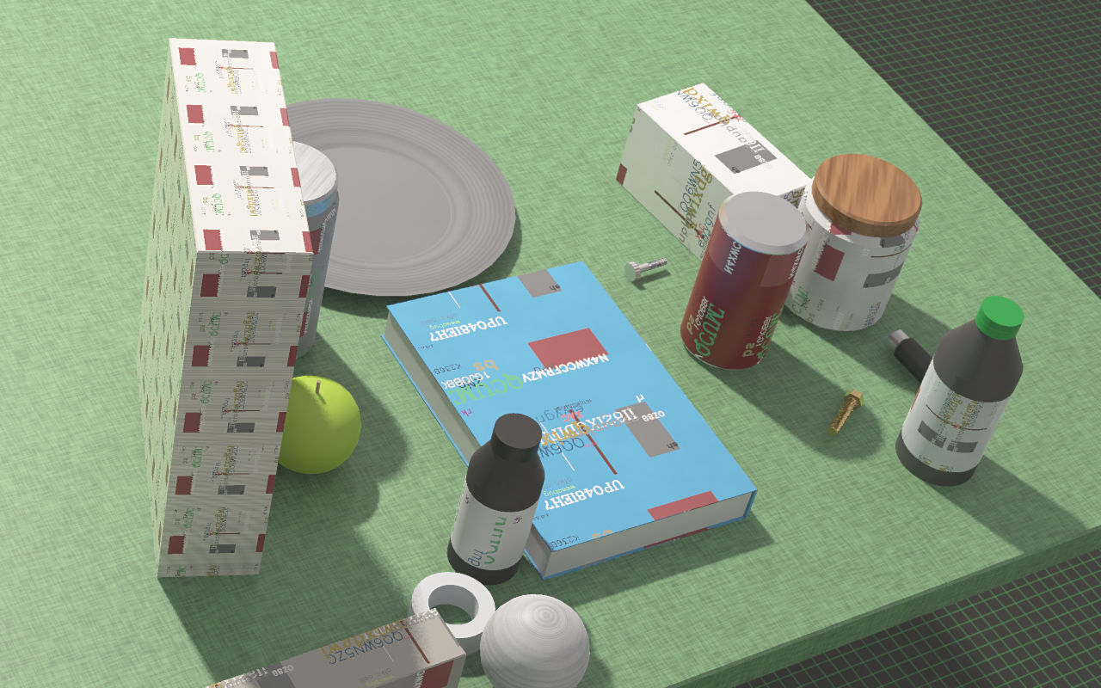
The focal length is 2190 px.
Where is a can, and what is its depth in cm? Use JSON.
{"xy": [744, 279], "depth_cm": 153.3}
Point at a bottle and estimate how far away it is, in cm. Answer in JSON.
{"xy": [498, 502], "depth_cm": 135.0}
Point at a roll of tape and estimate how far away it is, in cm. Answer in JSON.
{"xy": [460, 597], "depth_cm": 137.9}
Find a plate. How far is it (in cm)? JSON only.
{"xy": [405, 198], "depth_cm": 165.8}
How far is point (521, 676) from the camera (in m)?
1.30
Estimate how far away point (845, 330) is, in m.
1.65
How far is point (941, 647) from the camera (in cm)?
263.9
